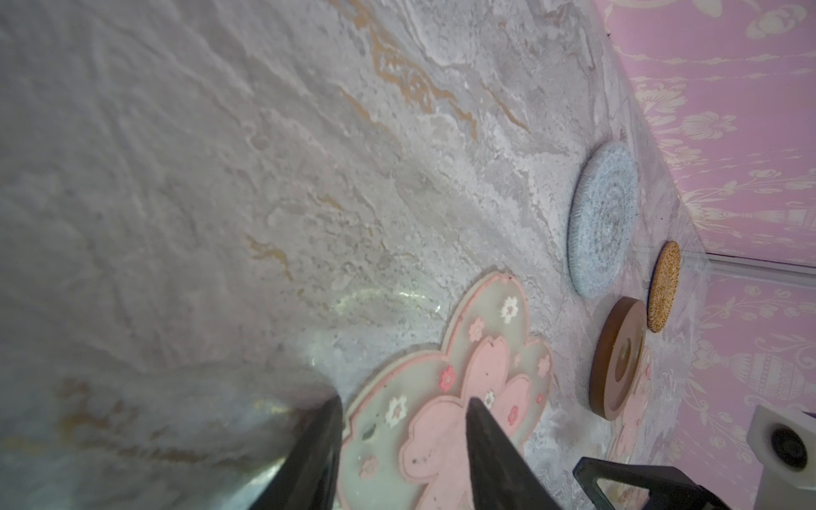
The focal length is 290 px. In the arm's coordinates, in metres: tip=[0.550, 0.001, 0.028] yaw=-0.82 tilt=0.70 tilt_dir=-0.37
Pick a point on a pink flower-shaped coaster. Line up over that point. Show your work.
Pink flower-shaped coaster: pixel (403, 457)
Spot straight below the gripper: (378, 391)
Error right in the image: about 0.012 m
Error up in the image: about -0.034 m
Image right, in the arm's axes = (cos(yaw), sin(yaw)) = (cos(-0.82), sin(-0.82)) = (0.682, -0.731)
Image up, in the arm's axes = (-sin(yaw), cos(yaw)) = (0.731, 0.682)
Move = error right * image right + error up * image up = 0.012 * (0.682, -0.731) + (-0.034) * (0.731, 0.682) = (-0.017, -0.032) m
Goal = tip + move = (0.550, 0.001) + (-0.017, -0.032) = (0.533, -0.031) m
Distance to move = sqrt((-0.017)^2 + (-0.032)^2) = 0.036 m
Lined up to begin with (within 0.02 m)? 0.036 >= 0.02, so no
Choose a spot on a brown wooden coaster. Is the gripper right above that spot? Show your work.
Brown wooden coaster: pixel (619, 349)
Spot straight below the gripper: (378, 391)
Error right in the image: about 0.243 m
Error up in the image: about -0.058 m, ignoring height (the point only appears above the landing spot because of the viewpoint)
Image right, in the arm's axes = (cos(yaw), sin(yaw)) = (cos(-0.82), sin(-0.82)) = (0.682, -0.731)
Image up, in the arm's axes = (-sin(yaw), cos(yaw)) = (0.731, 0.682)
Move = error right * image right + error up * image up = 0.243 * (0.682, -0.731) + (-0.058) * (0.731, 0.682) = (0.123, -0.217) m
Goal = tip + move = (0.550, 0.001) + (0.123, -0.217) = (0.673, -0.216) m
Distance to move = sqrt(0.123^2 + (-0.217)^2) = 0.249 m
Lined up (within 0.02 m)? 0.249 >= 0.02, so no
